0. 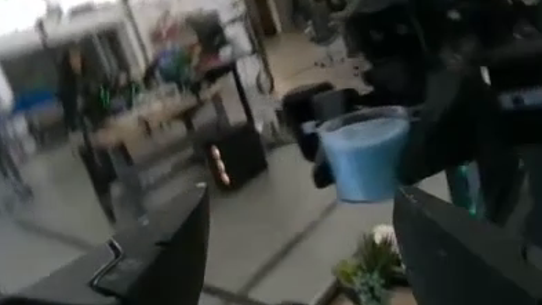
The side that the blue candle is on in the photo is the right.
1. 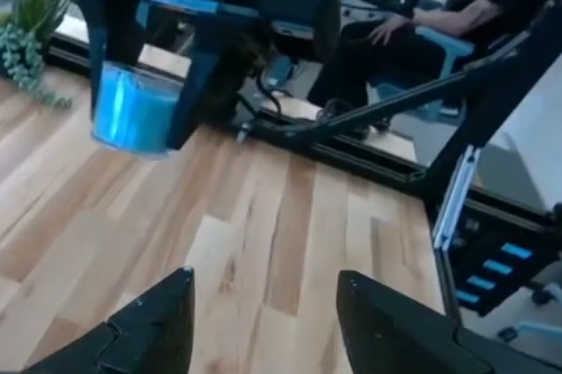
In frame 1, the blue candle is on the left.
